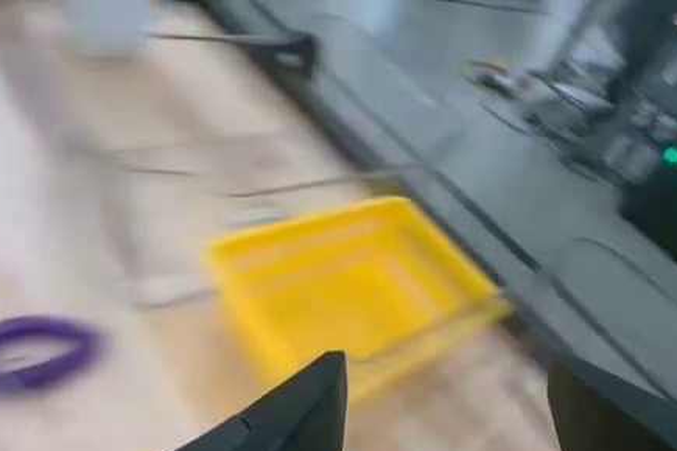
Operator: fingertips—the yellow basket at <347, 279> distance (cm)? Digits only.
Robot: 24.6
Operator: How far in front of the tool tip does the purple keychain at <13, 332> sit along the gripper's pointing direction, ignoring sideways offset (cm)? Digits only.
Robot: 12.4
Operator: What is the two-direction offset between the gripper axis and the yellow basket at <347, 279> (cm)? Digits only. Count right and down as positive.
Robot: -4.7, 6.5
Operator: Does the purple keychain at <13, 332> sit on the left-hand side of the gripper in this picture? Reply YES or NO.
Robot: YES
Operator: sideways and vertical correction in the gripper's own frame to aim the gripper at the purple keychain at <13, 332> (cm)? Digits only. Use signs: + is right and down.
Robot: -20.0, 5.2
